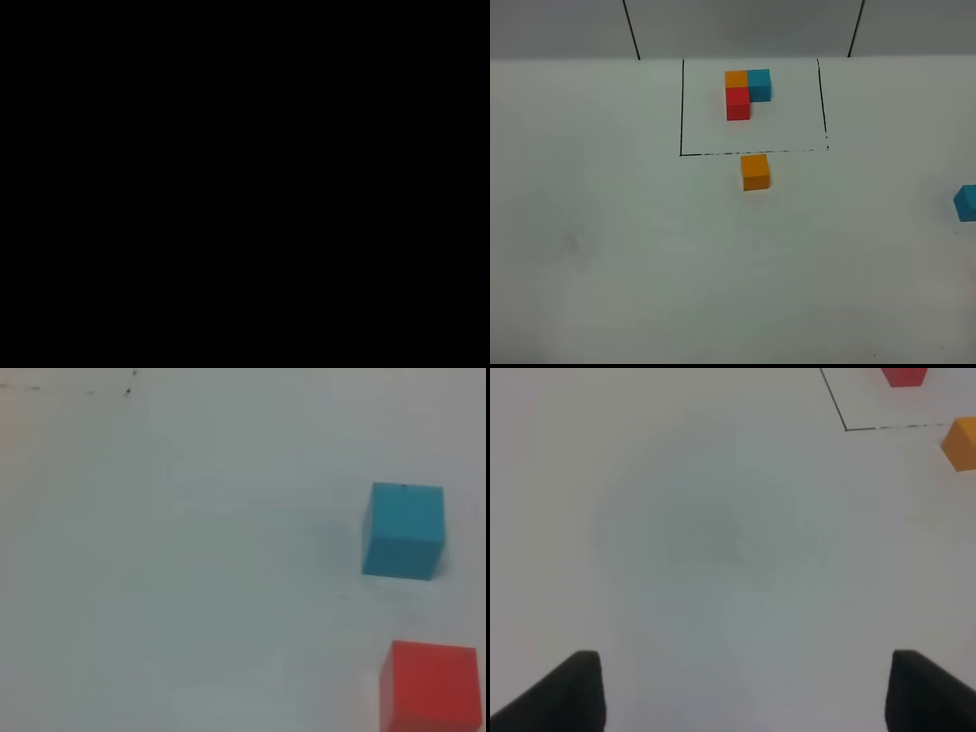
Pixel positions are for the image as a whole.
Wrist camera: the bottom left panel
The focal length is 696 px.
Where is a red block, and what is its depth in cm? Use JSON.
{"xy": [430, 693], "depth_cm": 33.8}
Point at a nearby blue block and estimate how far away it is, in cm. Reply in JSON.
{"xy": [405, 530], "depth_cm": 39.6}
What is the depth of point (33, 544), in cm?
44.1
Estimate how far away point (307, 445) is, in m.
0.487
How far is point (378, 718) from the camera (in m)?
0.368
